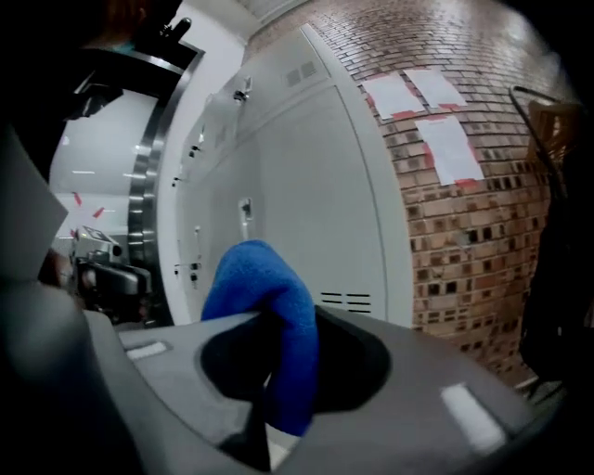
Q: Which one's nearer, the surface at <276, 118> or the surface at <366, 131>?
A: the surface at <366, 131>
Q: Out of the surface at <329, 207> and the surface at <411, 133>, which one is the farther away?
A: the surface at <411, 133>
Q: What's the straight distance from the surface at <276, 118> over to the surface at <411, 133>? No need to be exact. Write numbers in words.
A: five hundred sixty-seven millimetres
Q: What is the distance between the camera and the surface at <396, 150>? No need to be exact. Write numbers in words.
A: four hundred forty millimetres
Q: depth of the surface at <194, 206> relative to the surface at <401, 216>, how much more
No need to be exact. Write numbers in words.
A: three hundred seven millimetres
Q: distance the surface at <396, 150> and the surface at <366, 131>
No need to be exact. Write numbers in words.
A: four hundred seventy-six millimetres
